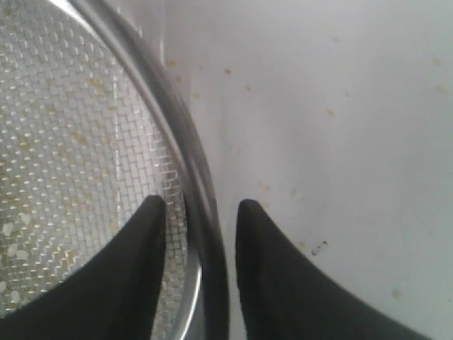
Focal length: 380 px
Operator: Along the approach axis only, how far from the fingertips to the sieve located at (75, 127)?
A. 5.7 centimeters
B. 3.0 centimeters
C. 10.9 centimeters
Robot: B.
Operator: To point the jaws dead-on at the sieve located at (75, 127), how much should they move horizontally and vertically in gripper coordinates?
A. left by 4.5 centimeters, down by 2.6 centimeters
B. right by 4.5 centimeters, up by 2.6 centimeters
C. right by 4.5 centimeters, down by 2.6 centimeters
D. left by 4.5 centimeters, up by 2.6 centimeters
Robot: D.
